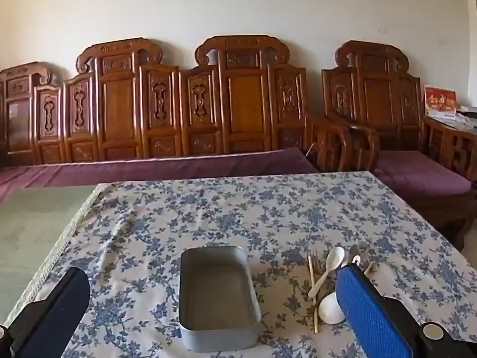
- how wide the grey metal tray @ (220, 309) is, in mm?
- 137 mm wide.
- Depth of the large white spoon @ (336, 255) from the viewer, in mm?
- Looks like 594 mm.
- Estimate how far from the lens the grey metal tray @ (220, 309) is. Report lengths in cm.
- 49.7 cm from the camera.
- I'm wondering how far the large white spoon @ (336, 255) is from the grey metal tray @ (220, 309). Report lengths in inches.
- Somewhere around 10.8 in.
